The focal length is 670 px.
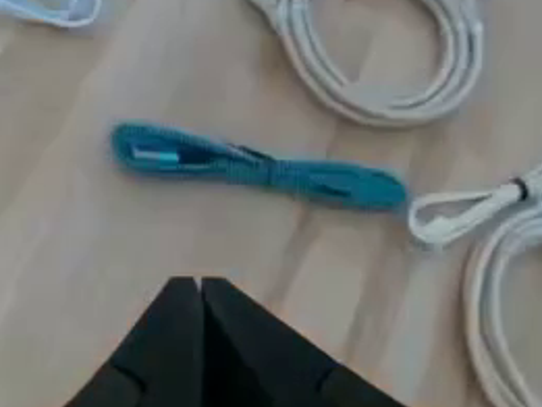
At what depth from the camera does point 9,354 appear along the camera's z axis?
306 mm

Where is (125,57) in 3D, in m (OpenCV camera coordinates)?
(-0.083, -0.083, 0.373)

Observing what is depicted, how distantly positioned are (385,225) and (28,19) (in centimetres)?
23.2

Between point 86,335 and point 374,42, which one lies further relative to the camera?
point 374,42

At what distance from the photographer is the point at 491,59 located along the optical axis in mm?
469

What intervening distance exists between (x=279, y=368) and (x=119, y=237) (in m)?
0.278

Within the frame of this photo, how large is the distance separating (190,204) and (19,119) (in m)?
0.102

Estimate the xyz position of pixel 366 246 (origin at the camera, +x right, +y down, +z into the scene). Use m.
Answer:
(0.051, 0.024, 0.394)

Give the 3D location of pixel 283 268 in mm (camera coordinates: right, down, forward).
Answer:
(5, 35, 371)

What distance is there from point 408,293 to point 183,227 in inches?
5.15

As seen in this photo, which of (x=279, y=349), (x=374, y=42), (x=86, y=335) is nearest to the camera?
(x=279, y=349)

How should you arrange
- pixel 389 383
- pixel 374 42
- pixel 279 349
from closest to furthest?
1. pixel 279 349
2. pixel 389 383
3. pixel 374 42

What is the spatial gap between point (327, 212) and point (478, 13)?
0.617 feet

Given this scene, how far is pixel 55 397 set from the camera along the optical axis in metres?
0.308

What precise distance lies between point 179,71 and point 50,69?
0.242 feet

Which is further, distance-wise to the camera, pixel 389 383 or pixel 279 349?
pixel 389 383

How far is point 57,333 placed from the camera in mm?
317

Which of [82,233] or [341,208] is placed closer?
[82,233]

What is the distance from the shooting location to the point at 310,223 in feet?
1.264

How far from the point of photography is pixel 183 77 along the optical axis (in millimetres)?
383

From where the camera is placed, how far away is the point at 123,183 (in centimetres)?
35.1

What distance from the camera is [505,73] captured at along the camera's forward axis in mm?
469

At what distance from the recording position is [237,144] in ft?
1.251
